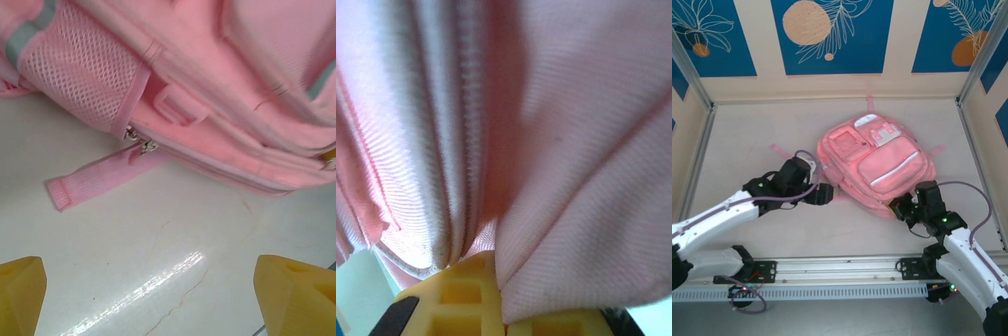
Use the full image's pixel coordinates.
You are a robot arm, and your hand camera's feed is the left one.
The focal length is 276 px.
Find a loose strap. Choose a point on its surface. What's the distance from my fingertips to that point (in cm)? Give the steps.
Where the fingertips would meet: at (150, 270), depth ≈ 9.4 cm
Loose strap: at (96, 182), depth ≈ 24.1 cm
Ahead = object depth - fingertip depth = 24.1 - 9.4 = 14.7 cm
Right of the fingertips ≈ -4.4 cm
Down from the fingertips ≈ -2.2 cm
Total distance = √(ahead² + right² + down²) = √(14.7² + (-4.4)² + (-2.2)²) = 15.5 cm
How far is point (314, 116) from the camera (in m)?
0.205
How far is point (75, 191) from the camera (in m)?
0.234
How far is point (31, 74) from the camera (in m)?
0.179
